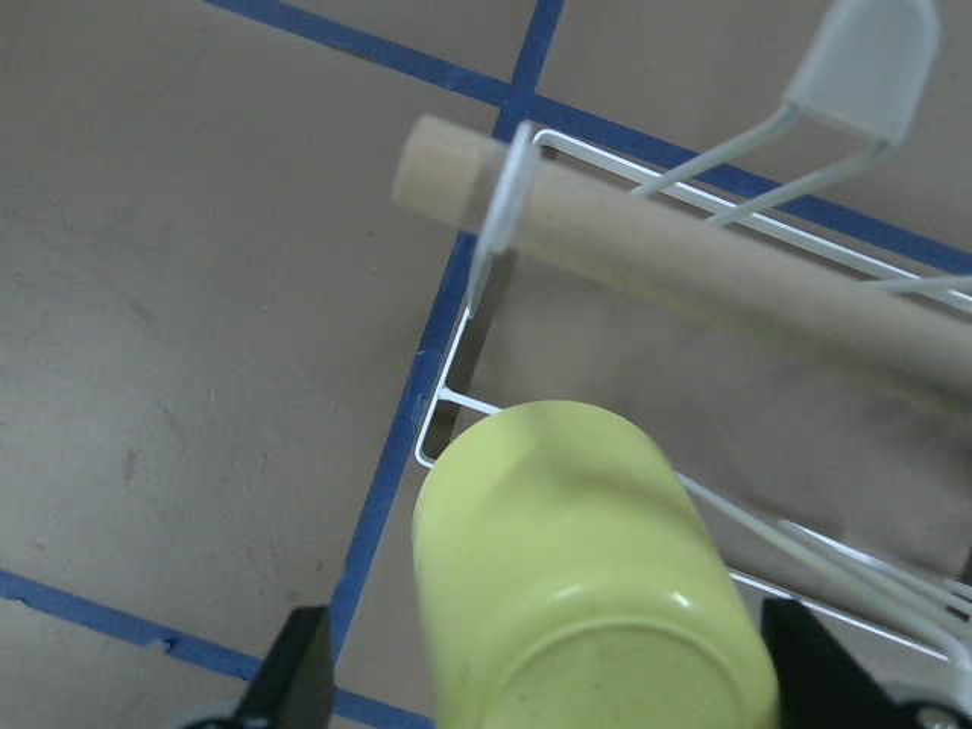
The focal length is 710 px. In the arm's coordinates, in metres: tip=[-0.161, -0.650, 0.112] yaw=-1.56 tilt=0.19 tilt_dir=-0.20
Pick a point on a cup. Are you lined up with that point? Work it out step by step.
Cup: at (585, 593)
Where the gripper would land: (541, 618)
Error right in the picture ≈ 0.001 m
Error up in the picture ≈ 0.019 m
Picture right, in the arm's axes = (cos(yaw), sin(yaw)) = (cos(-1.56), sin(-1.56)) = (0.011, -1.000)
Picture up, in the arm's axes = (-sin(yaw), cos(yaw)) = (1.000, 0.011)
Move = error right · picture right + error up · picture up = 0.001 · (0.011, -1.000) + 0.019 · (1.000, 0.011) = (0.019, -0.001) m
New position = tip + move = (-0.161, -0.650) + (0.019, -0.001) = (-0.142, -0.651) m
Length of the move = √(0.019² + (-0.001)²) = 0.019 m
Lined up (within 0.02 m)? 0.019 < 0.02, so yes
